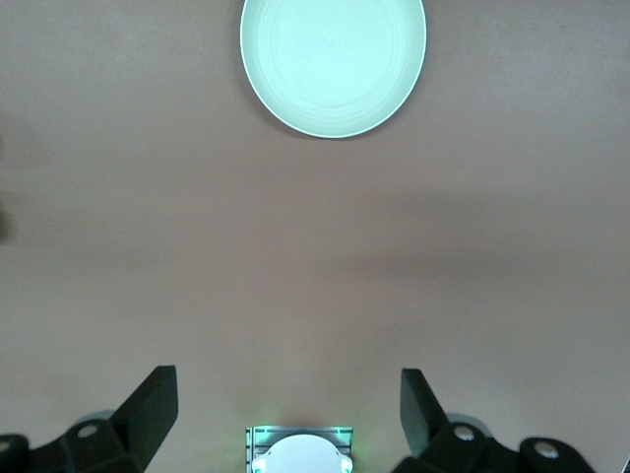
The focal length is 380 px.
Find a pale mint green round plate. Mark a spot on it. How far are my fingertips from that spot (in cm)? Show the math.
Where the fingertips would meet: at (292, 376), depth ≈ 16.4 cm
Pale mint green round plate: at (333, 66), depth ≈ 48.7 cm
Forward = object depth - fingertip depth = 48.7 - 16.4 = 32.3 cm
Right of the fingertips ≈ 3.1 cm
Down from the fingertips ≈ -28.0 cm
Straight-line distance = √(forward² + right² + down²) = √(32.3² + 3.1² + (-28.0)²) = 42.9 cm
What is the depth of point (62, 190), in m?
0.53
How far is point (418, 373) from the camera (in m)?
0.14
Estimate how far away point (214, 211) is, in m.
0.55
